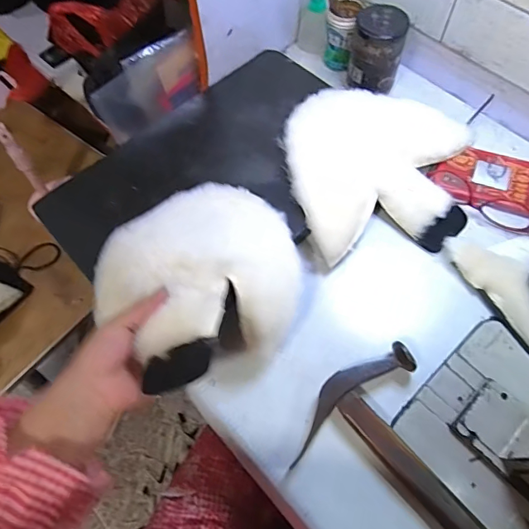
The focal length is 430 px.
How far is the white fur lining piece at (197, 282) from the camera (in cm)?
40.3
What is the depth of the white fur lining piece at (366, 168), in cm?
50.7
